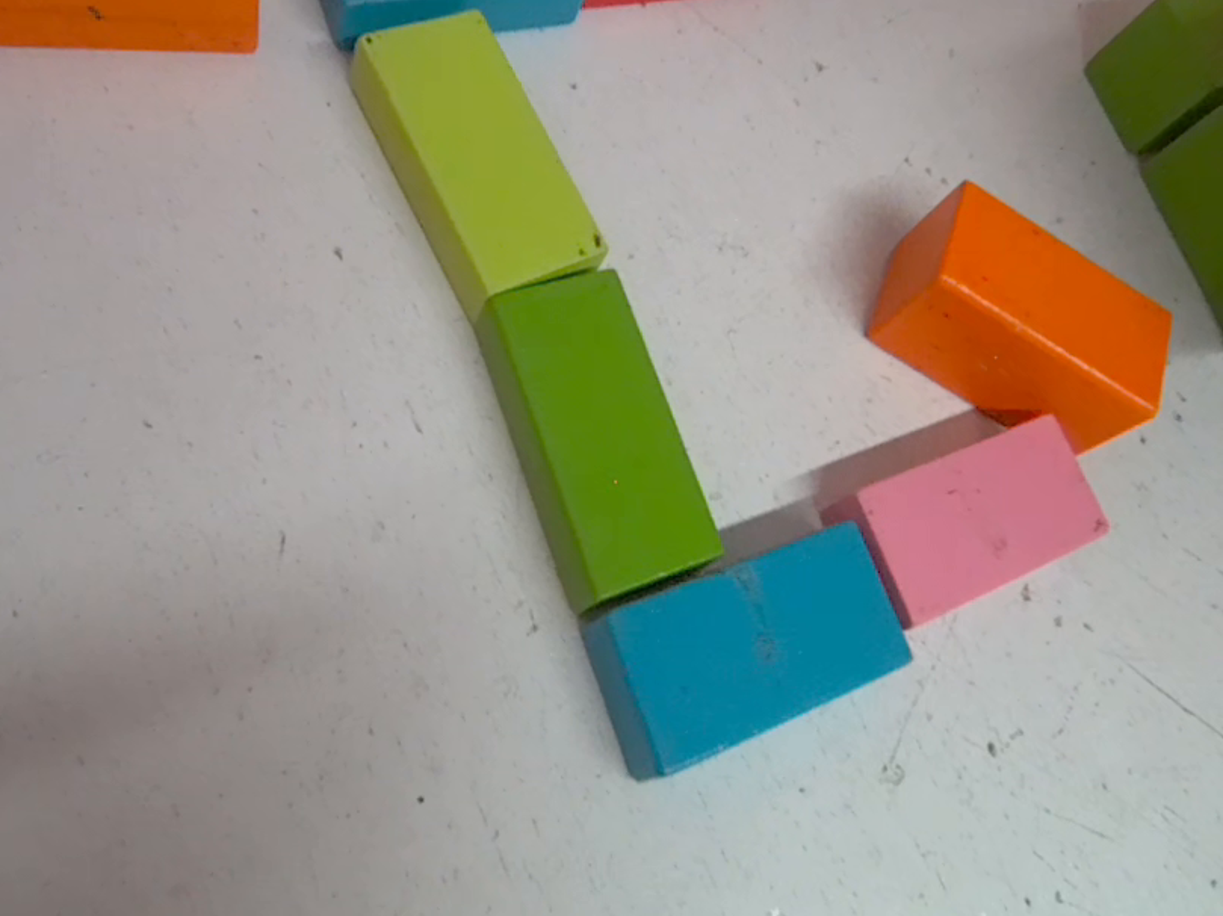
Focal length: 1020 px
How far is the pink block at (968, 522) from where the picture was taken in centimeters?
21.6 cm
The bottom blue block at (726, 655) — real length in centimeters?
6.0 cm
Determine whether the dark green block at (625, 516) is narrower than 2 cm. Reply YES or NO.
NO
camera to the dark green block at (625, 516) distance pls
Use centimeters.
19.3 cm
The dark green block at (625, 516), length end to end in centimeters?
6.0 cm
